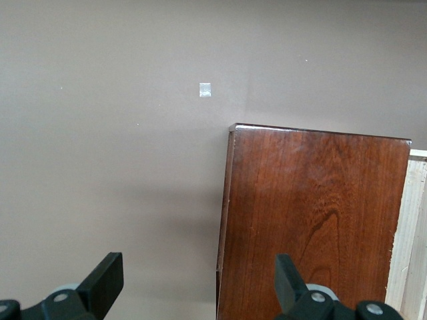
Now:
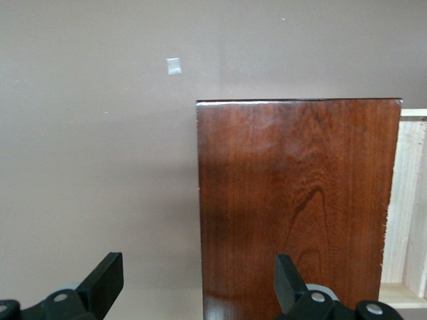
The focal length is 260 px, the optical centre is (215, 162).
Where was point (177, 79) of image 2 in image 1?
[206, 101]
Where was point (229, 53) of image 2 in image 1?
[256, 83]
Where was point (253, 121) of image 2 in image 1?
[283, 146]
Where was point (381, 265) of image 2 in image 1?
[385, 288]
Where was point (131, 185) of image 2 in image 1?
[151, 194]
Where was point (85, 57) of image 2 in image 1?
[126, 73]
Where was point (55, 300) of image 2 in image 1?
on the gripper
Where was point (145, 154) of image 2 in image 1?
[168, 166]
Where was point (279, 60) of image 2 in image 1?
[300, 95]
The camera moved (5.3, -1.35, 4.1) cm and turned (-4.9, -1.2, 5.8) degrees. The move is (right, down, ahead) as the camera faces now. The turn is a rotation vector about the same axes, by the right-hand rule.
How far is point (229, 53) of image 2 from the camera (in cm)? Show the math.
In image 1: (256, 83)
Lens distortion: small
Corrected for the turn = (256, 83) rotated by (4.9, 1.2, -5.8) degrees = (253, 54)
Shift in x = 253 − 229 = 24 px
Pixels from centre = 253 − 215 = 38 px
Depth = (focal length × move right − pixels from centre × move ahead) / shift = (260 × 5.3 − 38 × 4.1) / 24 = (1378 − 155.8) / 24 = 1222.2 / 24 = 50.9 cm
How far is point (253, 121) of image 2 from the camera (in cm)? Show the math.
In image 1: (283, 146)
Lens distortion: small
Corrected for the turn = (283, 146) rotated by (4.9, 1.2, -5.8) degrees = (286, 116)
Shift in x = 286 − 253 = 33 px
Pixels from centre = 286 − 215 = 71 px
Depth = (focal length × move right − pixels from centre × move ahead) / shift = (260 × 5.3 − 71 × 4.1) / 33 = (1378 − 291.1) / 33 = 1086.9 / 33 = 32.9 cm
